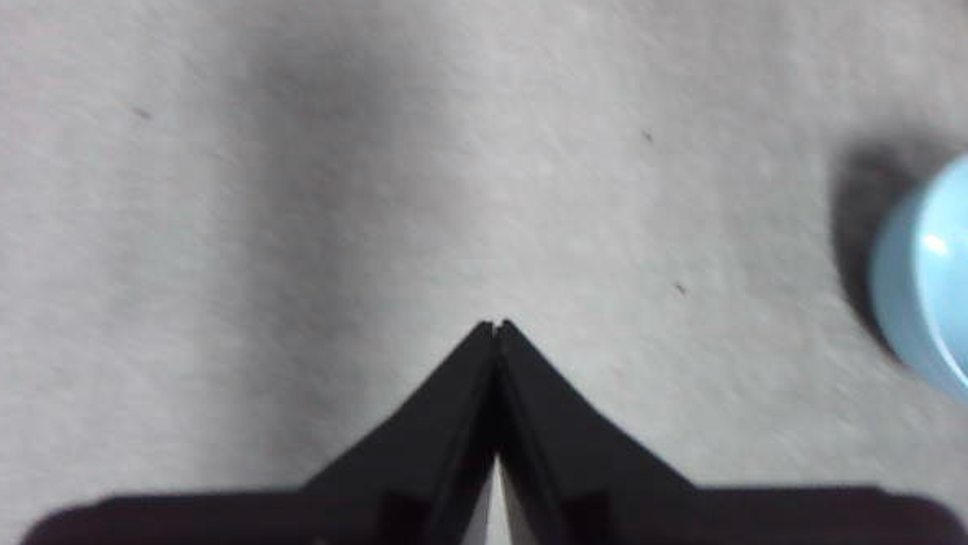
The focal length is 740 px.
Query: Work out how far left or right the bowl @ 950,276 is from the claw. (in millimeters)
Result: Approximately 226 millimeters to the right.
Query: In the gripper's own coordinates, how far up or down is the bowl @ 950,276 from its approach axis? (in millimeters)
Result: Move 98 millimeters down.
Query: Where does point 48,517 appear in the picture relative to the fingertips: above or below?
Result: In the picture, point 48,517 is below the fingertips.
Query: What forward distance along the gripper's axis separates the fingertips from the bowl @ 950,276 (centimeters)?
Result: Around 23.0 centimeters forward.
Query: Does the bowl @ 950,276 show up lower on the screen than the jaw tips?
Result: No.
